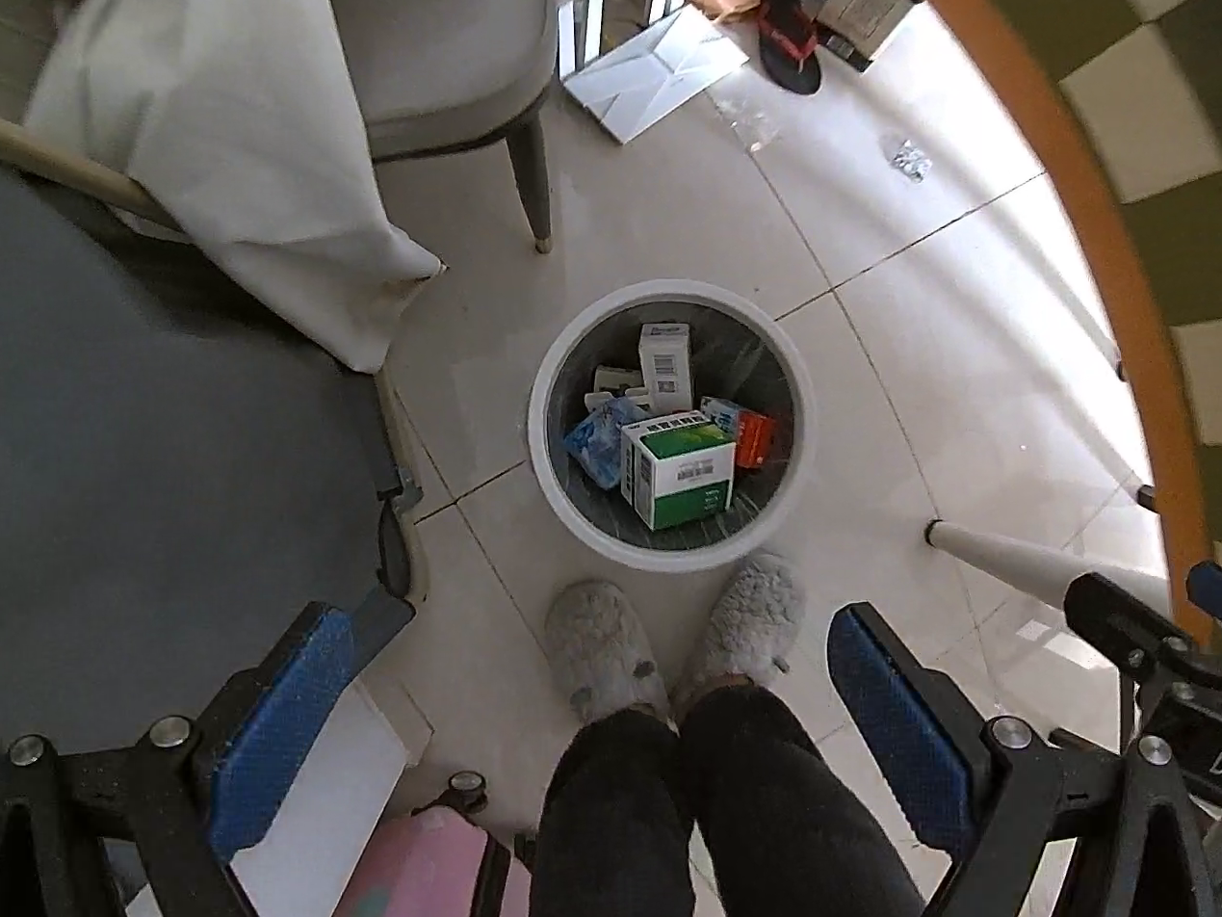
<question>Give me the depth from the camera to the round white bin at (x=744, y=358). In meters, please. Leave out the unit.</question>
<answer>0.543</answer>
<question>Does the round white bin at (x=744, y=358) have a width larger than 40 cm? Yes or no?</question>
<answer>No</answer>
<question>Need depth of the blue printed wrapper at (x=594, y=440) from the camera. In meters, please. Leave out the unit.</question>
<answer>0.591</answer>
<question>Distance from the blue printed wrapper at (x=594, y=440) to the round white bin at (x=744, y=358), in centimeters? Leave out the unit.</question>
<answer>16.8</answer>
